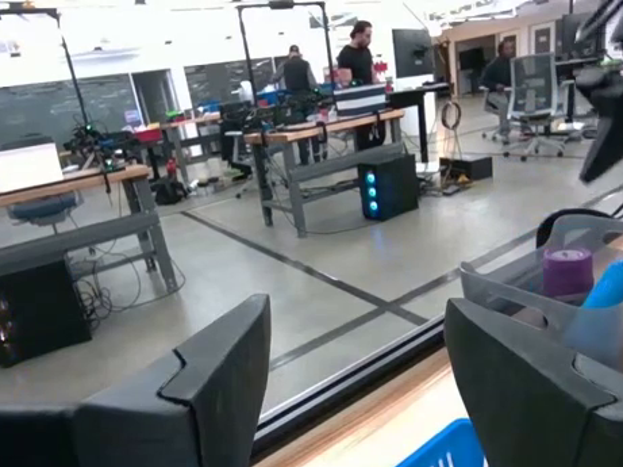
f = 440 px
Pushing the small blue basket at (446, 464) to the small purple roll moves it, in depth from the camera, farther
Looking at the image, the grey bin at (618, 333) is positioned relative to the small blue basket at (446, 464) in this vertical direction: up.
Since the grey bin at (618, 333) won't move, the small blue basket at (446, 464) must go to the right in the image to meet it.
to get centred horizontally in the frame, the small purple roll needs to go left.
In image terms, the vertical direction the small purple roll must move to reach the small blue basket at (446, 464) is down.
